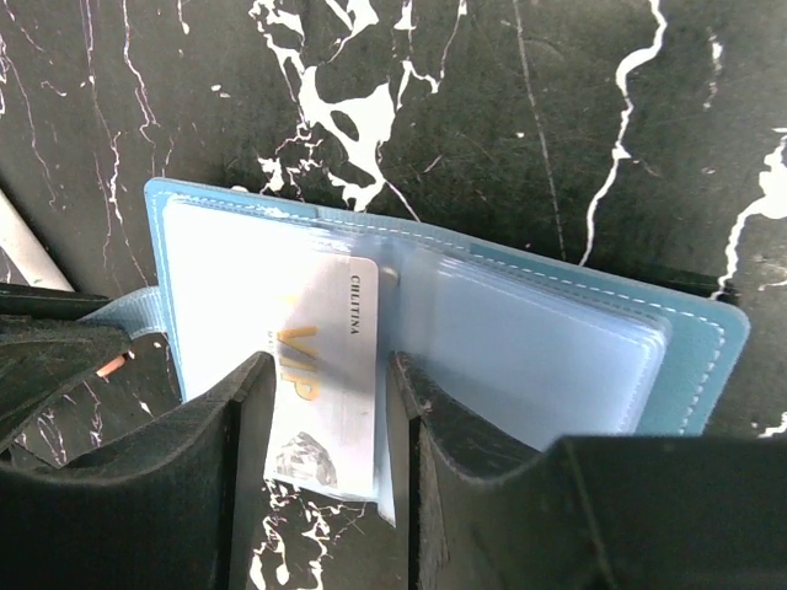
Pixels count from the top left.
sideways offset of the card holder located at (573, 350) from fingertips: 0.056 m right
